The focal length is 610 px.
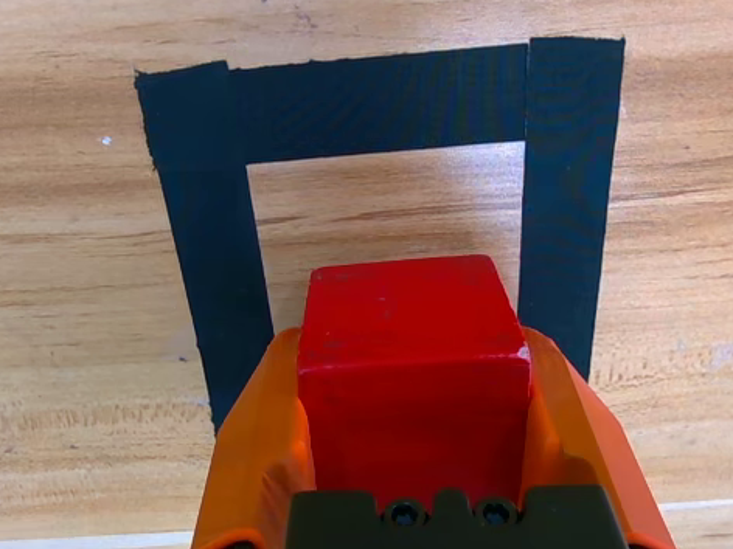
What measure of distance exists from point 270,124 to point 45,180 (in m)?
0.053

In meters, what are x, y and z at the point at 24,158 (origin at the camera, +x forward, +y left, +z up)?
(0.138, 0.076, 0.026)

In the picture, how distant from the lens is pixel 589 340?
15.6cm

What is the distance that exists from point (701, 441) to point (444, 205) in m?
0.103

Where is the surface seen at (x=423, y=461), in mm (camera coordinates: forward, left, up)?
(112, -11, -35)

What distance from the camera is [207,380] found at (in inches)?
6.32

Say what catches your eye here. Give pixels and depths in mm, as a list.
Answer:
- black tape rectangle (567,188): 141 mm
- red cube (412,374): 104 mm

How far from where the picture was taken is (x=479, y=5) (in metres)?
0.126

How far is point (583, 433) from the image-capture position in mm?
97

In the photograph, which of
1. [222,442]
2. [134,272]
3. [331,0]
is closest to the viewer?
[222,442]

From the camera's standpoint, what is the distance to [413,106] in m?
0.134

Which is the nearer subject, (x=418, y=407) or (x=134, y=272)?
(x=418, y=407)

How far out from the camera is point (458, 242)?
0.478ft

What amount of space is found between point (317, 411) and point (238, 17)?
0.265 feet

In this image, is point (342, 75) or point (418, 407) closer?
point (418, 407)

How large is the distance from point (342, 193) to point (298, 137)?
0.016 m

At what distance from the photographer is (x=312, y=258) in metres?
0.147

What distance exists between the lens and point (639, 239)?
145 mm
